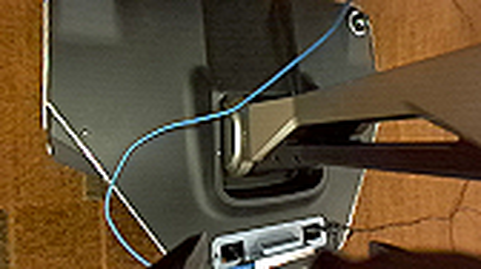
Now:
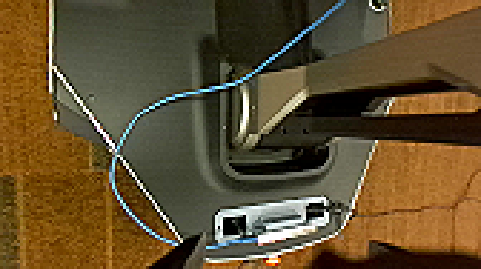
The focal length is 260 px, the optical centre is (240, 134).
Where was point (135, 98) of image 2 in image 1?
[130, 130]
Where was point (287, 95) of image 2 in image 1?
[278, 124]
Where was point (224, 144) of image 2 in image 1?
[219, 170]
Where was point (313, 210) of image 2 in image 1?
[310, 230]
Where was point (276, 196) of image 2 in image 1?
[272, 219]
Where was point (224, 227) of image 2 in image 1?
[221, 254]
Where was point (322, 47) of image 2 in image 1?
[309, 70]
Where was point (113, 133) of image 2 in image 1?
[107, 164]
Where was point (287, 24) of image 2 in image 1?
[276, 52]
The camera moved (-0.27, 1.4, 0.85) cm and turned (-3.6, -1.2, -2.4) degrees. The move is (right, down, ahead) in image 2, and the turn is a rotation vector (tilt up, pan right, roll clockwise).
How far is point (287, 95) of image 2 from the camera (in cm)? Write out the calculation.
Match in image 1: (278, 124)
Lens distortion: small
Without the rotation = (278, 124) rotated by (3.6, 1.2, 2.4) degrees = (284, 109)
Disparity in y = 109 − 95 = 14 px
Pixels from centre = 109 − 134 = -25 px
Depth = (focal length × move down − pixels from centre × move ahead) ÷ disparity = (260 × 1.4 − (-25) × 0.85) ÷ 14 = (364 − (-21.25)) ÷ 14 = 385.25 ÷ 14 = 27.5 cm
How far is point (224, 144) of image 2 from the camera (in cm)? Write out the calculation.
Match in image 1: (219, 170)
Lens distortion: small
Without the rotation = (219, 170) rotated by (3.6, 1.2, 2.4) degrees = (223, 153)
Disparity in y = 153 − 144 = 9 px, too small to triangulate
Depth by eye ≈ 37.0 cm
